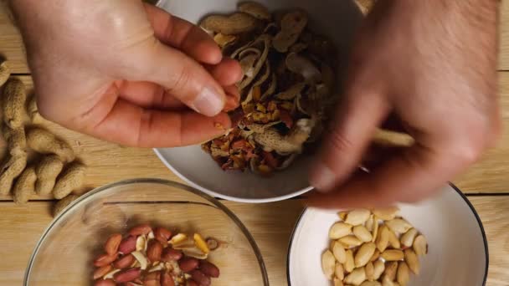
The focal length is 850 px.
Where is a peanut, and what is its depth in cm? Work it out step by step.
Pixel: (230, 23)
Edge pixels: (200, 24), (259, 22)
Size in pixels = √((259 - 200)² + (24 - 22)²) = 59 px
Actual size ≈ 3.8 cm
Distance from the camera = focal length × actual size / size in pixels = 850 × 3.8 / 59 = 54.7 cm
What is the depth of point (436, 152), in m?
0.437
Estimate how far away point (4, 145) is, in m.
0.568
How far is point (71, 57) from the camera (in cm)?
46.5
